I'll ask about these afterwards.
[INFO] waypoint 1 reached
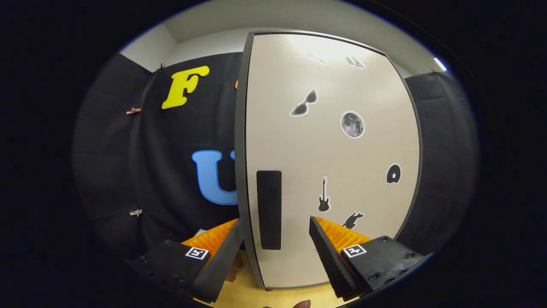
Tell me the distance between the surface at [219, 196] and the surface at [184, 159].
About 0.287 m
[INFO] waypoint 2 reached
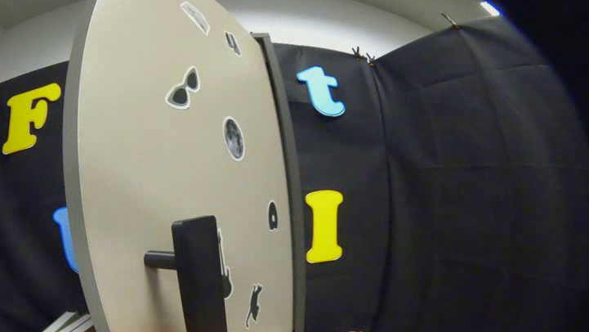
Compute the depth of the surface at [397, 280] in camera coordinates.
About 1.117 m
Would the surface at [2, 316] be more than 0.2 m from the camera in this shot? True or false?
True
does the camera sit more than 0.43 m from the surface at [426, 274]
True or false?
True
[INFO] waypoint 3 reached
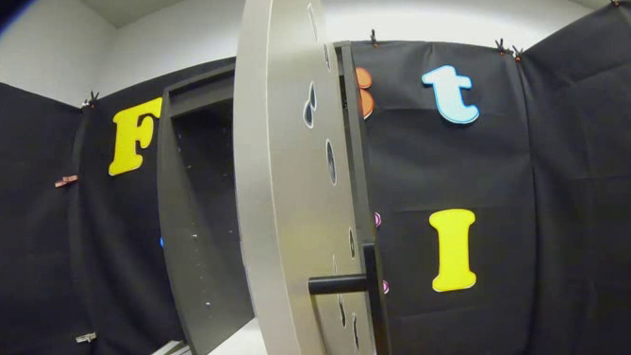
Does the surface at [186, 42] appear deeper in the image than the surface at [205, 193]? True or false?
True
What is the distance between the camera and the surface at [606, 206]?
About 0.626 m
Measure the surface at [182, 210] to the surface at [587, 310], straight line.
About 1.243 m
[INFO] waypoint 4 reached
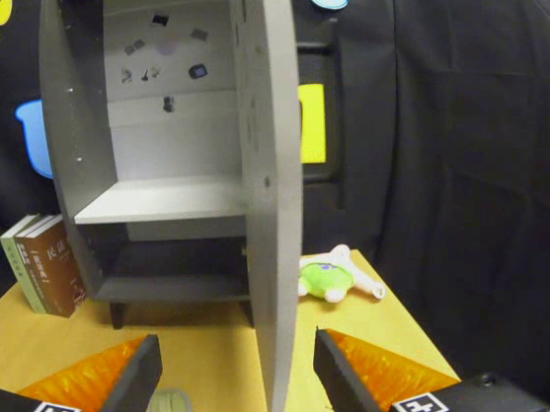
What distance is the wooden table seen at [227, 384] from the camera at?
About 0.520 m
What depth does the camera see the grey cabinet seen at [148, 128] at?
About 0.761 m
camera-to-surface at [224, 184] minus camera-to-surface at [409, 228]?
About -0.563 m
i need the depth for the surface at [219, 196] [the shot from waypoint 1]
About 0.641 m
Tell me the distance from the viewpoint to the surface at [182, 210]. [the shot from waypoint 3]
About 0.592 m
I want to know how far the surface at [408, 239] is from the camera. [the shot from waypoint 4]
About 1.310 m
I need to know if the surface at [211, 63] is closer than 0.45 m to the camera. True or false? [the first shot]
False
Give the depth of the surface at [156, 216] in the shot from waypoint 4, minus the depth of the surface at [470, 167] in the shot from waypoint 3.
-0.473 m
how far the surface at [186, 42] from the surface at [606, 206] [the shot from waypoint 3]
About 1.789 m
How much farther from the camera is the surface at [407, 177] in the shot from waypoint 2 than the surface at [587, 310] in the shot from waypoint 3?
0.522 m
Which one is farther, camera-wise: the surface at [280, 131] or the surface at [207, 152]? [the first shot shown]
The surface at [207, 152]
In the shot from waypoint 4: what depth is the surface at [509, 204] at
About 0.790 m
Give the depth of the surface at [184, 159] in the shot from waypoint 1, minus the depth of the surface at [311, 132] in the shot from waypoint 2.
-0.528 m
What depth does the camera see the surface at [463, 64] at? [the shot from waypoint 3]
About 1.120 m
